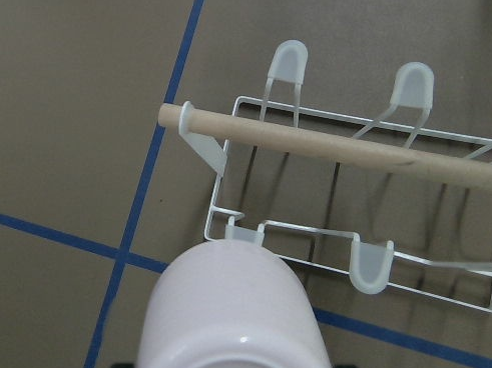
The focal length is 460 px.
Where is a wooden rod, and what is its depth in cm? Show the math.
Pixel: (456, 171)
Edge pixels: (349, 164), (354, 139)
Apparent span = √((354 - 349)² + (164 - 139)²) = 25 px
True span ≈ 1.3 cm
Depth = focal length · true span / apparent span = 460 · 1.3 / 25 = 23.9 cm
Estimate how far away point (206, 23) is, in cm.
45.8
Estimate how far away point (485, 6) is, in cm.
40.7
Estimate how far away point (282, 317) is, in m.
0.146
